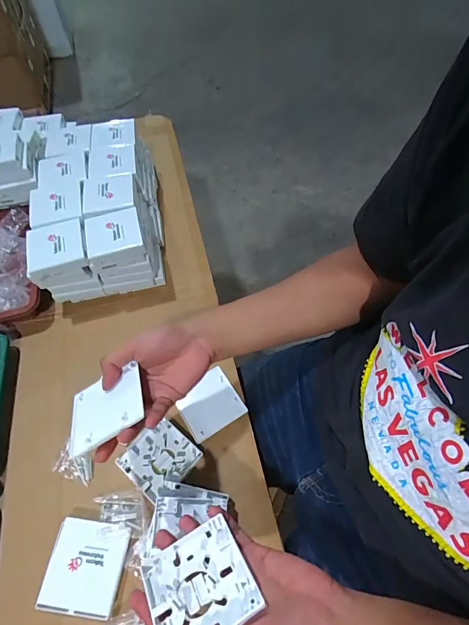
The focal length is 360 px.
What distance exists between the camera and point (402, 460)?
314 millimetres

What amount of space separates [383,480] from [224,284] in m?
1.227

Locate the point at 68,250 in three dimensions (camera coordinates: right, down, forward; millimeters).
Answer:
(-251, -94, 541)

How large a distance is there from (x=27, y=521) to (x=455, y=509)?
509 millimetres

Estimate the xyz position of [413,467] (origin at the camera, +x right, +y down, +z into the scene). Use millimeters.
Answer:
(152, 131, 304)

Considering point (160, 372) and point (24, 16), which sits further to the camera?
point (24, 16)

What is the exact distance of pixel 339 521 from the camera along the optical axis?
0.398m

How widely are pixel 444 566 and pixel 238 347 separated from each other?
0.889 feet

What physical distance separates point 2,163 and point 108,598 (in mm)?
689

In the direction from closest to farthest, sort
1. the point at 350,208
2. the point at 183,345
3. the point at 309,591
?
the point at 309,591, the point at 183,345, the point at 350,208

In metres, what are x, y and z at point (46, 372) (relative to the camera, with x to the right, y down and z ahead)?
(-0.299, 0.096, 0.571)

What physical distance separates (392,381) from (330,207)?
153.2 centimetres

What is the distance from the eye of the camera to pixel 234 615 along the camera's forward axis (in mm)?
287

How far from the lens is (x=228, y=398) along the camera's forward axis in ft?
1.751

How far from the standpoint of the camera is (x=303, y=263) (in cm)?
158.7

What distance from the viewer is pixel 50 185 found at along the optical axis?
0.624 metres

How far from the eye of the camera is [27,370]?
1.892 feet

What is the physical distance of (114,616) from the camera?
0.406 meters

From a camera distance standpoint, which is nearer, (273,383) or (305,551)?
(305,551)

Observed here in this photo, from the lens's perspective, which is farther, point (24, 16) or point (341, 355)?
point (24, 16)

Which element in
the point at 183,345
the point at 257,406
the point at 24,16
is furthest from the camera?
the point at 24,16

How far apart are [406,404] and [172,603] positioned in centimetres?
26.4

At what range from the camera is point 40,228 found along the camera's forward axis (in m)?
0.576
